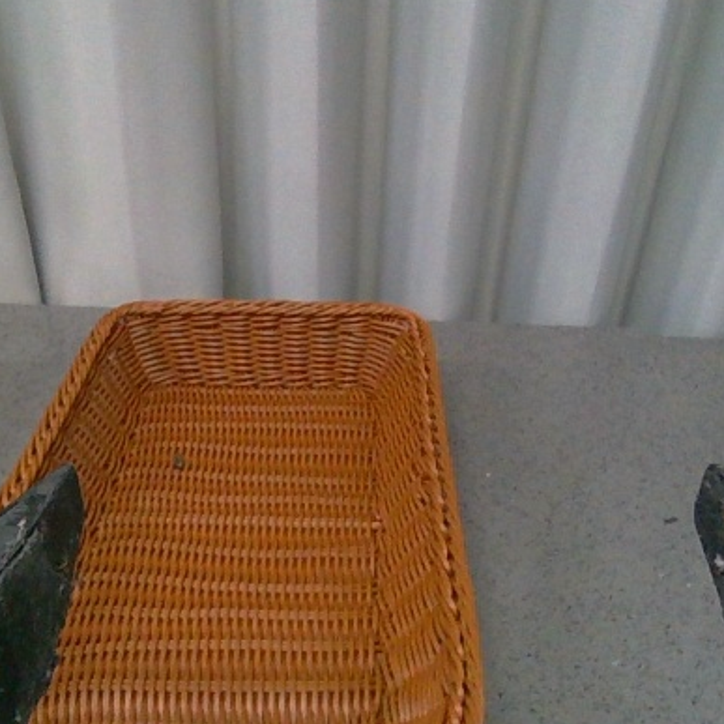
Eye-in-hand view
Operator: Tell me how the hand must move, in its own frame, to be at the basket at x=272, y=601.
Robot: Left by 3.1 centimetres, down by 26.5 centimetres, forward by 19.4 centimetres.
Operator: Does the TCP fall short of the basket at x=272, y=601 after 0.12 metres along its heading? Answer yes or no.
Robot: Yes.
